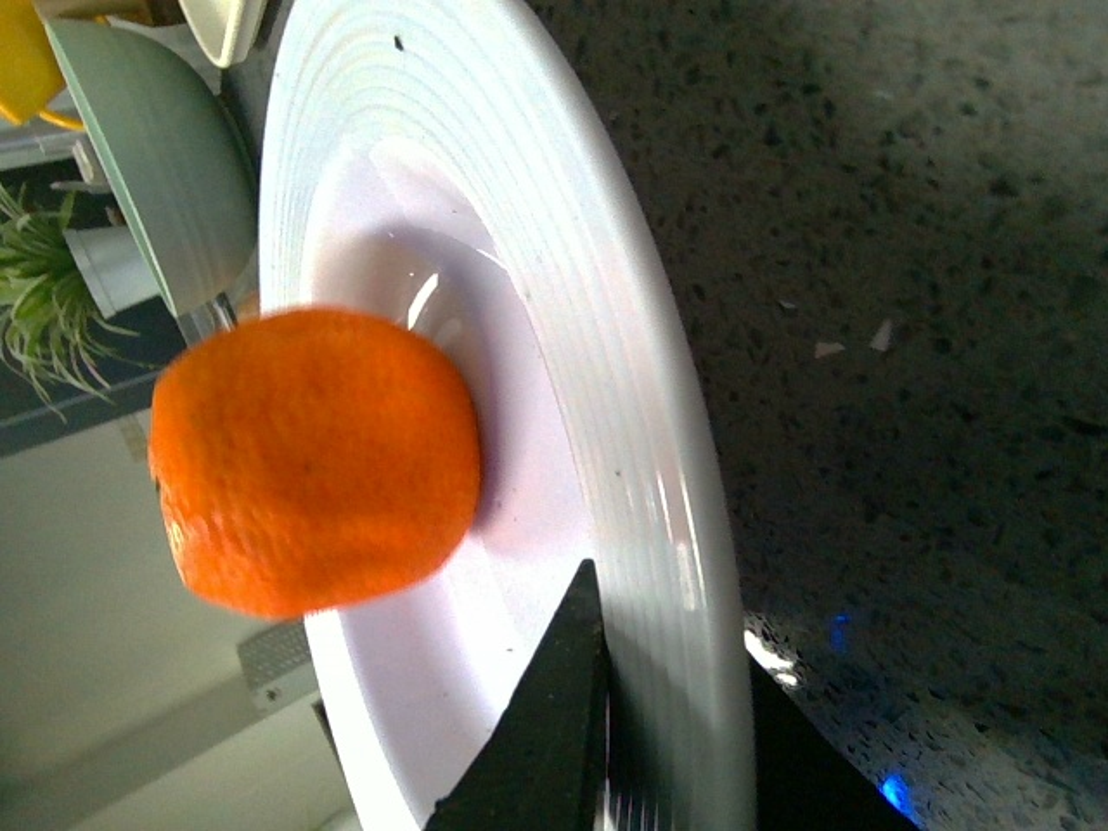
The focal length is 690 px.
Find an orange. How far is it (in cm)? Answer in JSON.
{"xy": [317, 454], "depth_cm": 13.2}
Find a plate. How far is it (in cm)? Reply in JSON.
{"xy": [418, 122], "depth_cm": 10.6}
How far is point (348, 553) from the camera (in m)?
0.14
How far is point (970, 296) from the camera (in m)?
0.07
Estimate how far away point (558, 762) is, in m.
0.06
